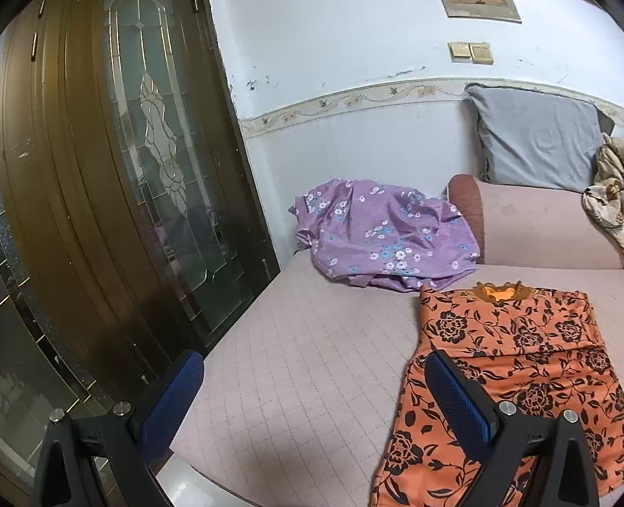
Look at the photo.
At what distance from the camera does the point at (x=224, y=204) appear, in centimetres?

about 106.4 centimetres

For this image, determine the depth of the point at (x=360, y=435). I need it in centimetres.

about 31.8 centimetres

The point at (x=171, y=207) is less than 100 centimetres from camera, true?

yes

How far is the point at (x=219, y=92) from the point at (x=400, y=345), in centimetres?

about 119.9 centimetres

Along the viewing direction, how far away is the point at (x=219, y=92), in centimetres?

about 99.0 centimetres

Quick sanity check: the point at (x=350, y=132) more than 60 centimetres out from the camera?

yes

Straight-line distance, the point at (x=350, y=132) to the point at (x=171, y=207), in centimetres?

about 74.7 centimetres

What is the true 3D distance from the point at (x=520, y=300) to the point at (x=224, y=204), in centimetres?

about 108.1 centimetres

